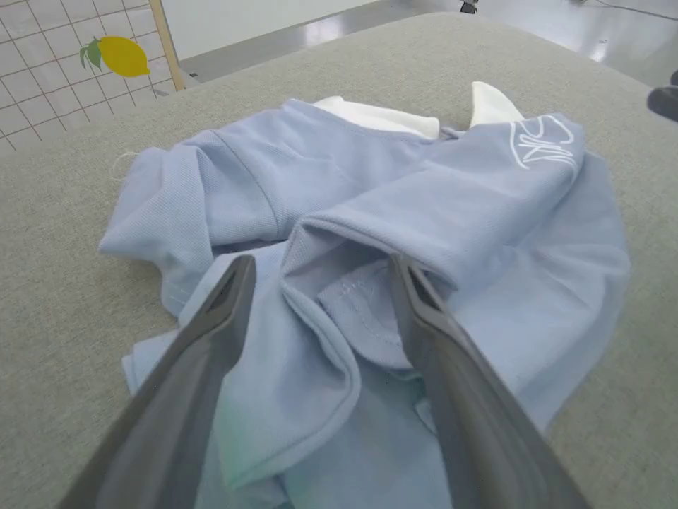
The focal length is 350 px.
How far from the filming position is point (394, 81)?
35.0 cm

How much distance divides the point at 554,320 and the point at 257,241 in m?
0.140

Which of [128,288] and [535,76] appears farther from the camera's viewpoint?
[535,76]

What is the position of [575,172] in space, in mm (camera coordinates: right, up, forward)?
(124, 43, 188)

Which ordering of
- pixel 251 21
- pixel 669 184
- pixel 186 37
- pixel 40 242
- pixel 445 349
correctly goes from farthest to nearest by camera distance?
pixel 251 21 → pixel 186 37 → pixel 669 184 → pixel 40 242 → pixel 445 349

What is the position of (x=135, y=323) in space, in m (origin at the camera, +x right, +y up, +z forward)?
(-0.097, -0.033, 0.157)

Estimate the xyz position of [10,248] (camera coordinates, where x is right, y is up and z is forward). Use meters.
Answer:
(-0.181, 0.003, 0.171)

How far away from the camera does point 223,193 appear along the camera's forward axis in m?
0.179

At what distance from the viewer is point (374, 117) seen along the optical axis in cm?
24.4

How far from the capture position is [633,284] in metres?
0.221

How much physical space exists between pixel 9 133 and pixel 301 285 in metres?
0.820

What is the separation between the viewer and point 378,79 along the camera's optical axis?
0.351 meters

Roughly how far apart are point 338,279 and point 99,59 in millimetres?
779

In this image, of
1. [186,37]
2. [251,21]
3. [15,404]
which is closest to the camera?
[15,404]

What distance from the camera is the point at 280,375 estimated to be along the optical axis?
0.391 feet

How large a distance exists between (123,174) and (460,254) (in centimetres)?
21.2

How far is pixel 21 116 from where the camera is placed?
0.598m

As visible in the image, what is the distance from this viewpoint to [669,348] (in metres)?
0.198

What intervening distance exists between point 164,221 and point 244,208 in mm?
39

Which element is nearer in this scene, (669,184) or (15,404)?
(15,404)

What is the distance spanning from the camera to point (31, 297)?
156 millimetres

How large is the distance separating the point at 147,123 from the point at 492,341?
11.03 inches

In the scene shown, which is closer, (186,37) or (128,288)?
(128,288)
